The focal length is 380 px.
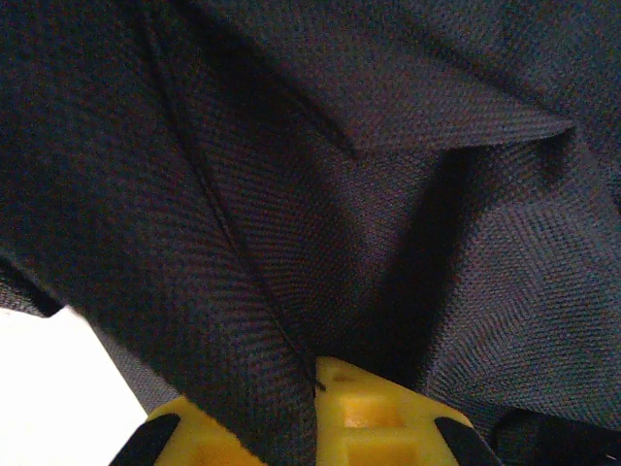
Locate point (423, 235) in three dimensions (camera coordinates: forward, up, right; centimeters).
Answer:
(9.5, 0.0, 3.0)

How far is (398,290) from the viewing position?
0.10m

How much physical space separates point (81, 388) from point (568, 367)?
0.15 m

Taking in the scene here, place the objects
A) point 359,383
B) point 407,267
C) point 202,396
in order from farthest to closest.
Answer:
1. point 407,267
2. point 359,383
3. point 202,396

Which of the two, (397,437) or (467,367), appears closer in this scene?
(397,437)

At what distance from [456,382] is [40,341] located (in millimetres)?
124

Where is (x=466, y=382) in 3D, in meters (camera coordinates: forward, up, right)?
(0.102, -0.039, 0.044)

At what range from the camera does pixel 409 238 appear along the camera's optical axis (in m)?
0.10

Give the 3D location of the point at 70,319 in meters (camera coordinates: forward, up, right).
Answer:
(0.121, -0.027, -0.075)

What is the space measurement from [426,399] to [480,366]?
0.04 m

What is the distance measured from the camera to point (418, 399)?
7.0 cm

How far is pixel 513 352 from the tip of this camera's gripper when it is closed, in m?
0.06

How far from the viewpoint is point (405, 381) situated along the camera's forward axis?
0.10 metres

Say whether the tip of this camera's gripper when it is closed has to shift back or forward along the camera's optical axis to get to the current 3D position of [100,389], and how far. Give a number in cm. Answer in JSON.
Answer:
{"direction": "forward", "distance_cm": 4.0}

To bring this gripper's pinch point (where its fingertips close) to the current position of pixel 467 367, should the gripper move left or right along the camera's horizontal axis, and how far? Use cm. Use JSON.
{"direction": "right", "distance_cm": 4.2}

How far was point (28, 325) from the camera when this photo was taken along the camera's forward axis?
11.5cm

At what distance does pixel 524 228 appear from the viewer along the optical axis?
87 mm

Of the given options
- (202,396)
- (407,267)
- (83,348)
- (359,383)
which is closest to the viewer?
(202,396)

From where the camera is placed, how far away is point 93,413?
0.441 feet

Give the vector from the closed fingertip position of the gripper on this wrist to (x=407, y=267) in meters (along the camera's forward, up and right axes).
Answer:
(0.004, 0.026, 0.026)

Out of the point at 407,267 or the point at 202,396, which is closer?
the point at 202,396

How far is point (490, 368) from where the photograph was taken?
0.10 metres

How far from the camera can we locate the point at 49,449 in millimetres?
129

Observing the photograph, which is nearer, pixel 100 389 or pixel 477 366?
pixel 477 366

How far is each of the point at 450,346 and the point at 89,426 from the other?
0.13 meters

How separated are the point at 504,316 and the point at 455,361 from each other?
0.056ft

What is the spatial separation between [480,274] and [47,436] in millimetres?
146
